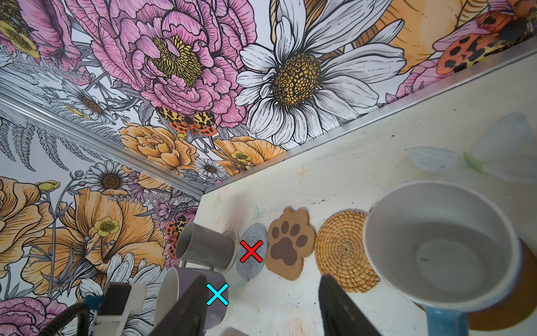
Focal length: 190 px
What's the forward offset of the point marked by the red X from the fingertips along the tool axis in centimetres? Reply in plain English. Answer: Estimated 24.6 centimeters.
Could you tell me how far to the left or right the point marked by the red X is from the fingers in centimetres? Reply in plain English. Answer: About 2.3 centimeters left, I think.
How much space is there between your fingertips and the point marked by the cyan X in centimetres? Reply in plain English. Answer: 24.0 centimeters in a straight line.
